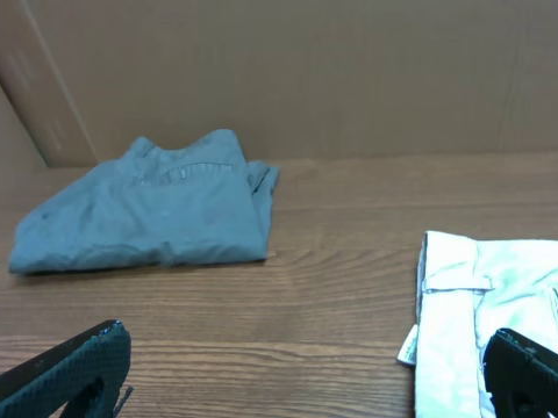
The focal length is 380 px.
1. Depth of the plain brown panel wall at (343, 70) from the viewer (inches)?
Around 20.7 in.
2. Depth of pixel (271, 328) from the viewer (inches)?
Around 12.5 in.
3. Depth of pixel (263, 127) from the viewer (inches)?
Around 23.3 in.
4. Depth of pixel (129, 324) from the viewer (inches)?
Around 13.5 in.
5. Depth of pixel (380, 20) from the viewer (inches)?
Around 19.1 in.
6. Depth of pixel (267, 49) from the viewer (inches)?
Around 20.8 in.
